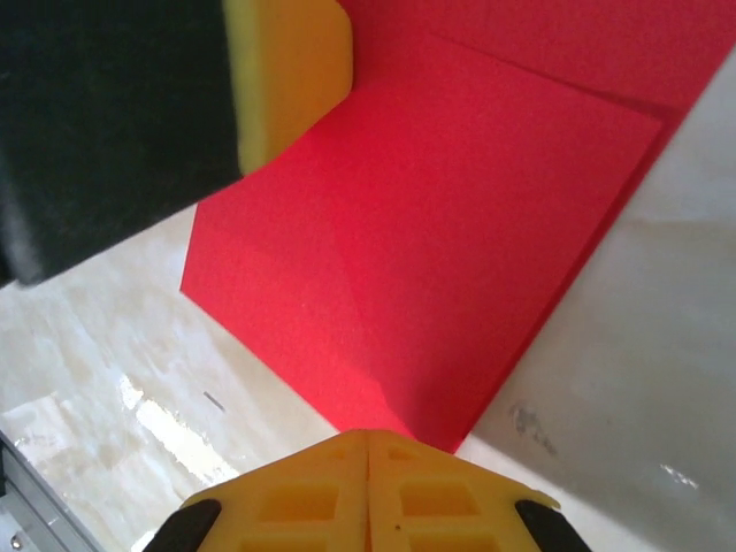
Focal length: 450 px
Centering the claw on the red sheet located at (x=389, y=265) means moving it 0.4 centimetres right and 3.2 centimetres up.
Along the gripper's pointing direction, the red sheet located at (x=389, y=265) lies ahead of the fingertips by 2.3 centimetres.
